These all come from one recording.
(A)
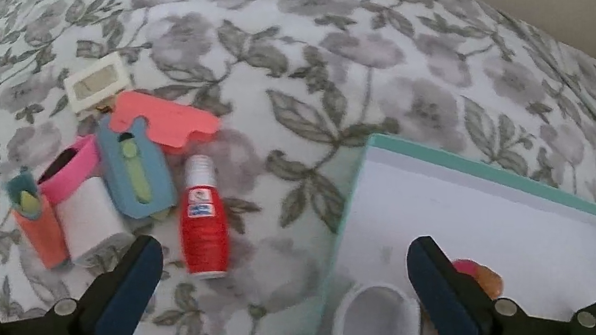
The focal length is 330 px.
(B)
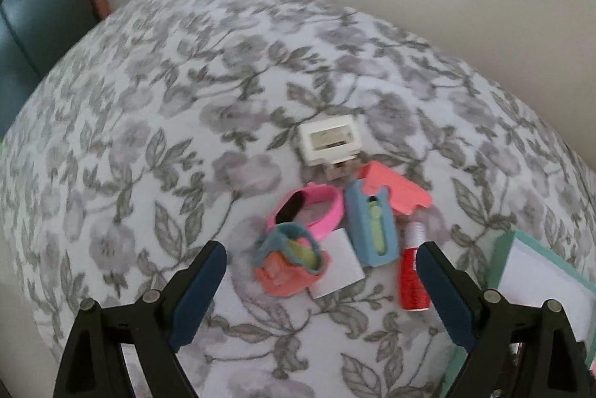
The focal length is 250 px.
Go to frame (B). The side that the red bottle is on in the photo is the right.
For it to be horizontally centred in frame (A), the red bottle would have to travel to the right.
